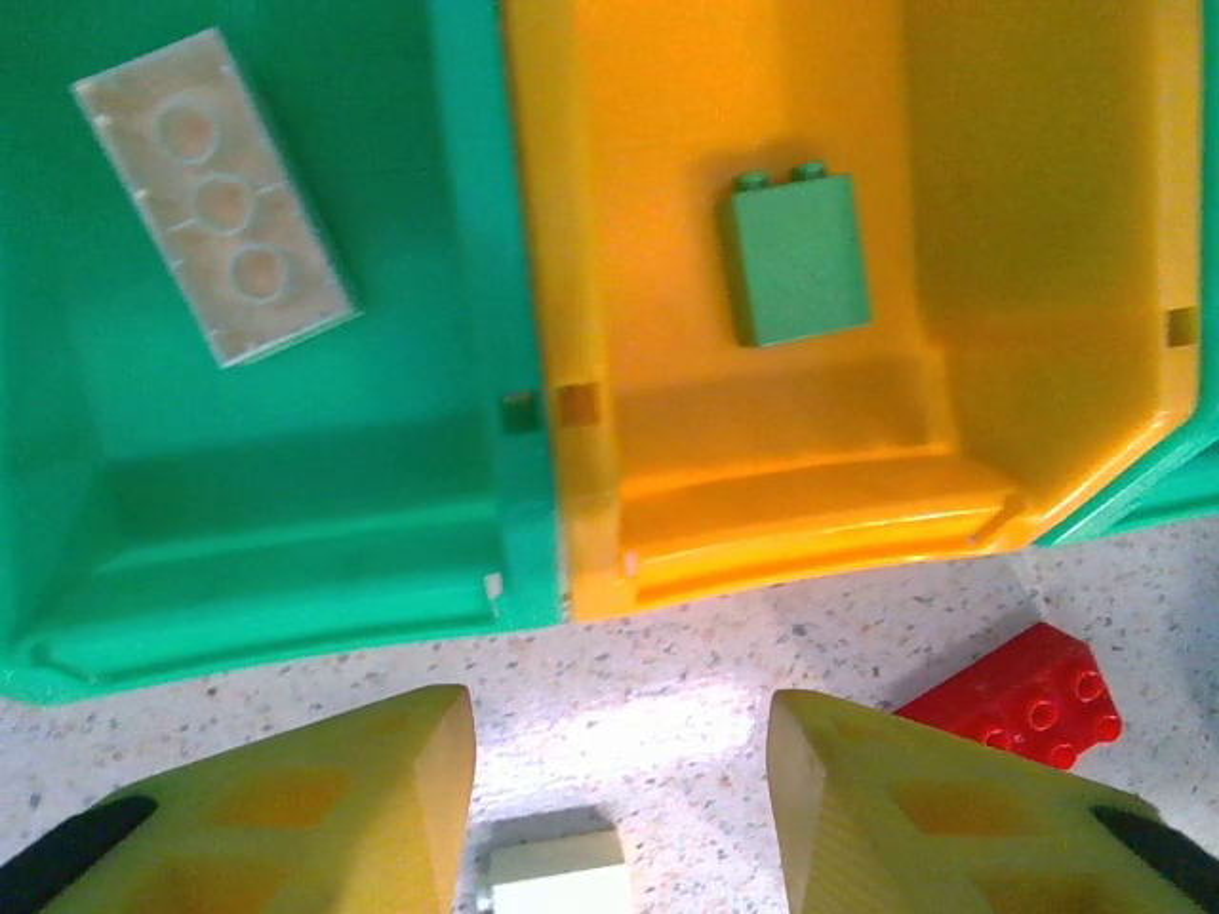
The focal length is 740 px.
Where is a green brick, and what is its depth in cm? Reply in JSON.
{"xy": [795, 254], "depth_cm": 18.4}
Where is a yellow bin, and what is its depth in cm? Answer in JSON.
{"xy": [762, 496], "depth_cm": 18.0}
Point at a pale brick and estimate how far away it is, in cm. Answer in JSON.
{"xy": [553, 873], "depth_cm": 20.6}
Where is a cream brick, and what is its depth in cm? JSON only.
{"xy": [214, 225], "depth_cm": 16.0}
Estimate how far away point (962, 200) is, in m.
0.181
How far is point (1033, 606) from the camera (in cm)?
23.2
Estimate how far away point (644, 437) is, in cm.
20.0
